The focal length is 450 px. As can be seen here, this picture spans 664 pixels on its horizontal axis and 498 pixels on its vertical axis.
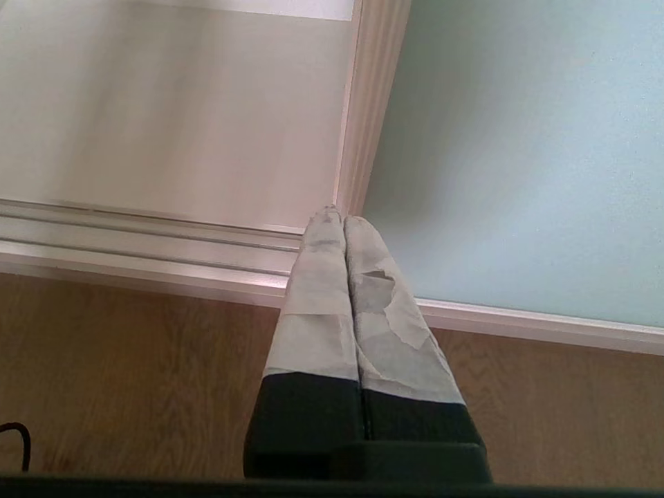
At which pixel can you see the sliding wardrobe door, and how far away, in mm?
[158, 120], 758 mm

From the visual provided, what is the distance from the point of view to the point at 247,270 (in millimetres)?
668

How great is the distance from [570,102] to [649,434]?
593 mm

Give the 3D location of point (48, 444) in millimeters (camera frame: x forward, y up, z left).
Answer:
(602, -280, 406)

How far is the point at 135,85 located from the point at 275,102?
0.259 metres

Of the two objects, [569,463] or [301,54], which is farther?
[301,54]

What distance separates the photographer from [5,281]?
69.3cm

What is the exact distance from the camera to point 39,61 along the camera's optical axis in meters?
0.796

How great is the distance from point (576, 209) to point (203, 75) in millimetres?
664

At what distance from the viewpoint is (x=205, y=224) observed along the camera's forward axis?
2.263 feet

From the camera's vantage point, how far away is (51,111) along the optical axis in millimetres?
753

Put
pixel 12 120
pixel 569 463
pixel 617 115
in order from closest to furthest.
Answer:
pixel 617 115 < pixel 569 463 < pixel 12 120

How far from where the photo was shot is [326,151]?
751mm

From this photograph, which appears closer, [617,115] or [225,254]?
[617,115]

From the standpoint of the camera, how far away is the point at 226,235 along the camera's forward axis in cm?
68.6

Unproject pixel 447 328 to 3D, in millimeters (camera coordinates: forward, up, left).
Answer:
(711, -124, -178)

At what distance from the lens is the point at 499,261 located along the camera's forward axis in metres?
0.518

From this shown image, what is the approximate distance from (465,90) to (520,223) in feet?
0.635

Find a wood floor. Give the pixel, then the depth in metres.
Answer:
(61,360), 0.651 metres
